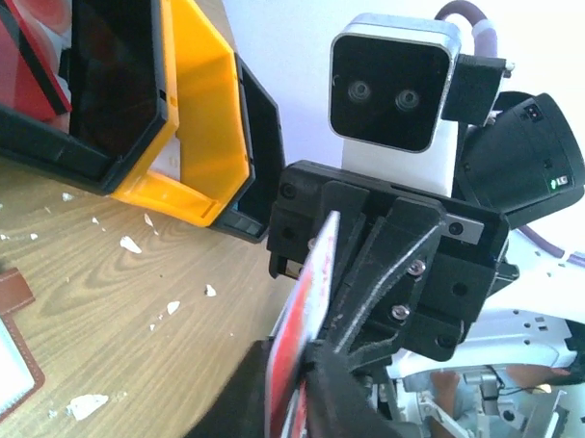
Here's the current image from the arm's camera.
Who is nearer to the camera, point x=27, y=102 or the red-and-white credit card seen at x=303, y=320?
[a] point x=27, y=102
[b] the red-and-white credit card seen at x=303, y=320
b
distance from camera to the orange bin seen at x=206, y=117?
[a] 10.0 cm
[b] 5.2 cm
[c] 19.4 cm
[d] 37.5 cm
d
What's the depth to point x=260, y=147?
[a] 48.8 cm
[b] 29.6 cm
a
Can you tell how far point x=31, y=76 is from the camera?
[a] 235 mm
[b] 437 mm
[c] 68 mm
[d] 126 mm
a
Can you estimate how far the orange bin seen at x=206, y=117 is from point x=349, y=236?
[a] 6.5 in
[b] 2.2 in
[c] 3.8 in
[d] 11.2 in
d
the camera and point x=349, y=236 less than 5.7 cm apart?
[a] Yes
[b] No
b
